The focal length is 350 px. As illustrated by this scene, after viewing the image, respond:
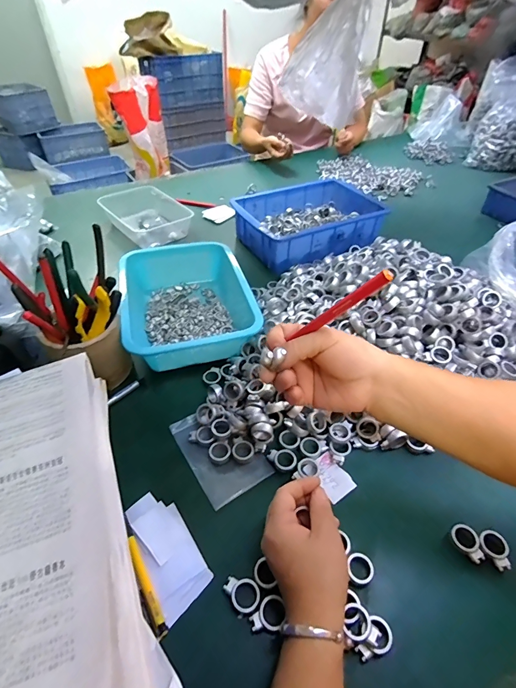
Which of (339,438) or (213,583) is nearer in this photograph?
(213,583)

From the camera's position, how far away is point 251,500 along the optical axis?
1.272ft

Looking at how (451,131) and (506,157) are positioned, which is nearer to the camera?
(506,157)

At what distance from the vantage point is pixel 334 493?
397 millimetres

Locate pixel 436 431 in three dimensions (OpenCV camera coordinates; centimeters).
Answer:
(14.9, 7.3, 29.5)

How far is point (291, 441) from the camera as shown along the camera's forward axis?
44.1 centimetres

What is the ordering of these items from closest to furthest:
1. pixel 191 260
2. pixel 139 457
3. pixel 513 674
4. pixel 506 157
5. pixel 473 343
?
pixel 513 674, pixel 139 457, pixel 473 343, pixel 191 260, pixel 506 157

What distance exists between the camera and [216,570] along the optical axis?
1.122 feet

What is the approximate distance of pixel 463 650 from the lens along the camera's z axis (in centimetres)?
29.9

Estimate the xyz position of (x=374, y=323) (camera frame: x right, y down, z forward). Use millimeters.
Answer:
(160, -29, 489)

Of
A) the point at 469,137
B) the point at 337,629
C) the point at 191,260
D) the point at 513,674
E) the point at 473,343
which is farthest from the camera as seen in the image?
the point at 469,137

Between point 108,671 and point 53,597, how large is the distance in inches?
2.33

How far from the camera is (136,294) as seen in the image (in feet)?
1.969

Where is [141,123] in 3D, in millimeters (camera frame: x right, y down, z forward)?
(-607, -1156, 1854)

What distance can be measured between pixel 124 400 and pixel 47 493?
20.8 centimetres

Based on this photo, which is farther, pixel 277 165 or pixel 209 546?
pixel 277 165

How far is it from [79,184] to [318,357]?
2471 mm

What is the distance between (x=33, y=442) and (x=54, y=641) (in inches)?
5.50

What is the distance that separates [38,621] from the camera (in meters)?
0.229

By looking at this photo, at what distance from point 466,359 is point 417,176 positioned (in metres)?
0.810

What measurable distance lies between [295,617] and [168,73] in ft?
9.461

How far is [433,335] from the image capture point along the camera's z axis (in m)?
0.482

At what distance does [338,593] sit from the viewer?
0.894 ft
